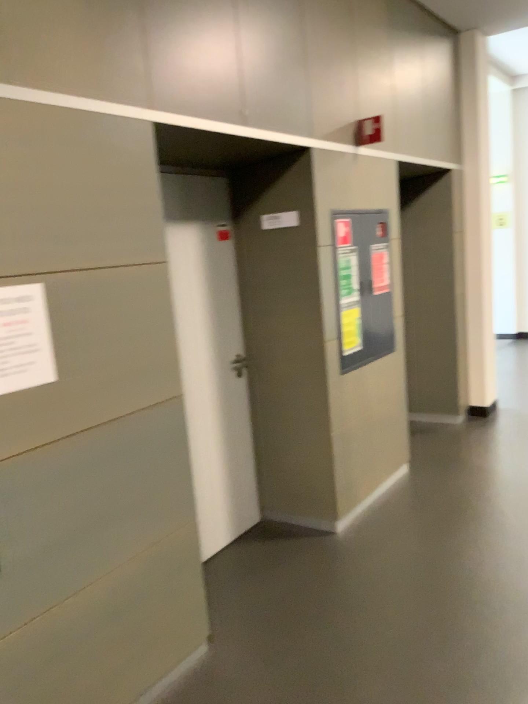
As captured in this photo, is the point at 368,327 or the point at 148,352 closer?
the point at 148,352

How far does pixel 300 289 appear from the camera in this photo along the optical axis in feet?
10.4

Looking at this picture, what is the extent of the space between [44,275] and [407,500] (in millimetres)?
2679

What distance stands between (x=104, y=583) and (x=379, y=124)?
9.43 ft

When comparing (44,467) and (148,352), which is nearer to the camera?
(44,467)

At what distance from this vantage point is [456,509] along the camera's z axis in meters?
3.44

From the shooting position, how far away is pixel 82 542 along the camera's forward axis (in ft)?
6.17

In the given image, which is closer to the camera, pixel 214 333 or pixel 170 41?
pixel 170 41

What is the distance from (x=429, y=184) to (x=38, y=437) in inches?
154

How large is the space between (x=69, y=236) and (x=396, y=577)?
2.14 m

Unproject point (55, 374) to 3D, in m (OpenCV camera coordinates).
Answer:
(-0.62, 0.09, 1.78)

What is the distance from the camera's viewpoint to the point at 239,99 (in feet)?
8.07

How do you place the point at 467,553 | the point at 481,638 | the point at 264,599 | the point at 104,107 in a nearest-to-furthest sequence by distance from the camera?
the point at 104,107 < the point at 481,638 < the point at 264,599 < the point at 467,553

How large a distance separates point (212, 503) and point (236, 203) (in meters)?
1.62

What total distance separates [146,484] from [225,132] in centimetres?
142

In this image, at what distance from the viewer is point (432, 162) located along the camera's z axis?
4.22 meters

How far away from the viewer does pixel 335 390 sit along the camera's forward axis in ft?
10.6

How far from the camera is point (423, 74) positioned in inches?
159

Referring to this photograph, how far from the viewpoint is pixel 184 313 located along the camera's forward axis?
9.50 feet

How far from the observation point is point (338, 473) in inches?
128

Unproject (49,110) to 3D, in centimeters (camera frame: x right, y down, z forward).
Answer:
(-63, -69, 174)

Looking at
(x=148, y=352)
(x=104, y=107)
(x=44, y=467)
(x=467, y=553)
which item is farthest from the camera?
(x=467, y=553)

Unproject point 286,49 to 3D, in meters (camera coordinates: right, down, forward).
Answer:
(0.11, -1.37, 2.74)
